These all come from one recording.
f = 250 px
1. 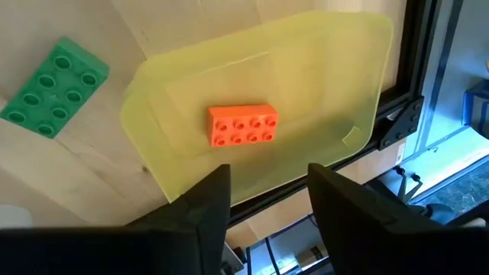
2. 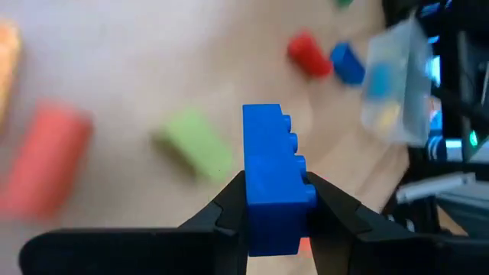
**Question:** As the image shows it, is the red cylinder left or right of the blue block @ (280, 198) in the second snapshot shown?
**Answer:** left

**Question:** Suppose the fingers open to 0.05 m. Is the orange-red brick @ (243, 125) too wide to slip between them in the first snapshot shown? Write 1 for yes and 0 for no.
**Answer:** 0

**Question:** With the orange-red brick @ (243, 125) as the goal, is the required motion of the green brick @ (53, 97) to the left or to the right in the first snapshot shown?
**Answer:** right

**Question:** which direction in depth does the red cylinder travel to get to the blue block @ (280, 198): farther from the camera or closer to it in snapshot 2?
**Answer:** closer

